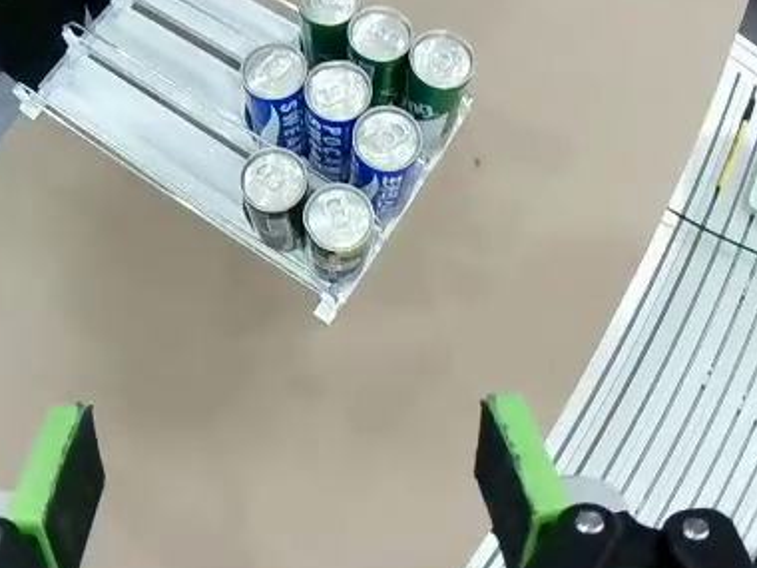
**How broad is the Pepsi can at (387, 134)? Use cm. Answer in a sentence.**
The Pepsi can at (387, 134) measures 4.5 cm across.

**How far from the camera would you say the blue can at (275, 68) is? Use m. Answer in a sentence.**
The blue can at (275, 68) has a depth from the camera of 0.551 m.

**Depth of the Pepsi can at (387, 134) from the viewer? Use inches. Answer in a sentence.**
Seen from the camera, the Pepsi can at (387, 134) lies at a depth of 20.7 in.

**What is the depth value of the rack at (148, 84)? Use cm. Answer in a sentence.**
The depth of the rack at (148, 84) is 70.2 cm.

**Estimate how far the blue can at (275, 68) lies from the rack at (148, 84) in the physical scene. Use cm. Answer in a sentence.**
The direct distance between the rack at (148, 84) and the blue can at (275, 68) works out to 20.0 cm.

